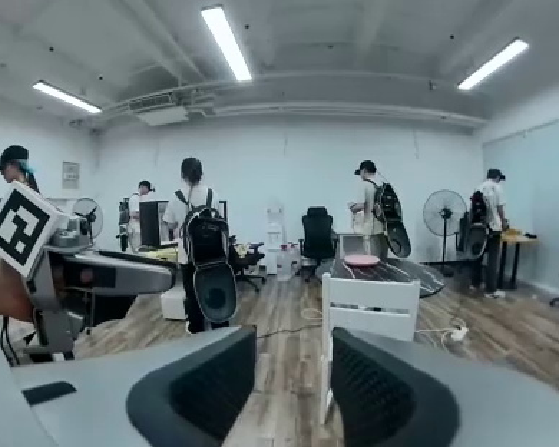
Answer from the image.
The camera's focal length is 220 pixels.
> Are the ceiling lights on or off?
On
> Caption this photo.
Several people wearing dark backpack-like gear stand around a white-walled room with a wood-look floor.
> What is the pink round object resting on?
The pink round object is on the dark, streaky-patterned table.
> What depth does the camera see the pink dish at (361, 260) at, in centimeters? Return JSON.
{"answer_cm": 145}
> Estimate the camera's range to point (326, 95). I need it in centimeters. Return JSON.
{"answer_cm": 354}
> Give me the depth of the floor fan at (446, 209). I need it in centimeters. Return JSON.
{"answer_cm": 304}
